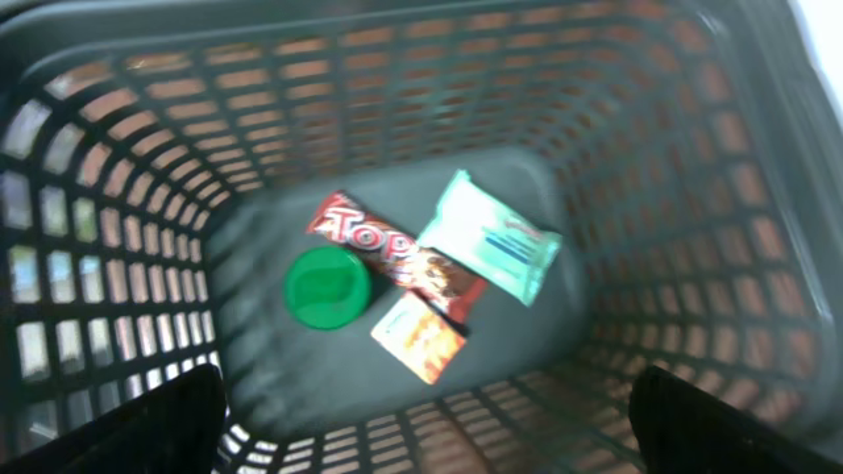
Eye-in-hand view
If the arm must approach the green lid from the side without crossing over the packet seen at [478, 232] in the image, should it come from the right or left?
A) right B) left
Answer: B
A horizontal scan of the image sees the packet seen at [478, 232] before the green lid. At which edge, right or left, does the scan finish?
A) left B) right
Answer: A
